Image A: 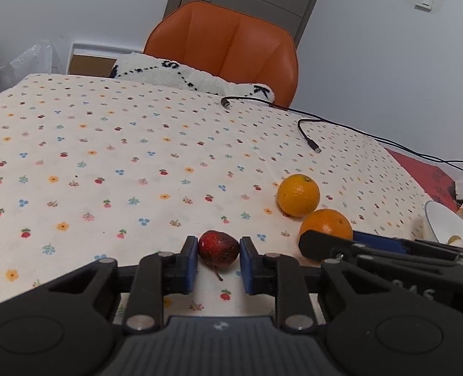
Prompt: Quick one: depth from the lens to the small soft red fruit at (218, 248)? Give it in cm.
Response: 15.0 centimeters

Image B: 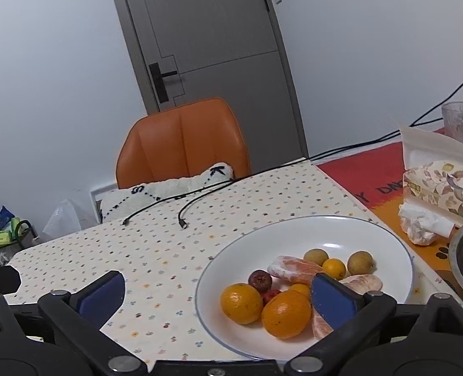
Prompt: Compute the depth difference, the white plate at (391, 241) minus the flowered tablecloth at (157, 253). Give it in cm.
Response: -17.5 centimeters

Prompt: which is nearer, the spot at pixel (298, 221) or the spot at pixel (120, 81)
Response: The spot at pixel (298, 221)

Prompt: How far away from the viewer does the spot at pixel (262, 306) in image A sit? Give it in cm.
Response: 15.8 centimeters

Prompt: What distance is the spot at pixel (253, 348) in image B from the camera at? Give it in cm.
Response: 23.3 centimeters

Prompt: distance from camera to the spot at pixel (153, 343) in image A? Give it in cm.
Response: 5.2 centimeters

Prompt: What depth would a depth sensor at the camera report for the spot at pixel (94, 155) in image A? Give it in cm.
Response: 21.4 centimeters

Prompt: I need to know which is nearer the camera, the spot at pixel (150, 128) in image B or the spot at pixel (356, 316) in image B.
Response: The spot at pixel (356, 316) in image B

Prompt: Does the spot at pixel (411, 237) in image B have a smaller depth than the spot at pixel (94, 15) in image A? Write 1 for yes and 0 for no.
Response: 1

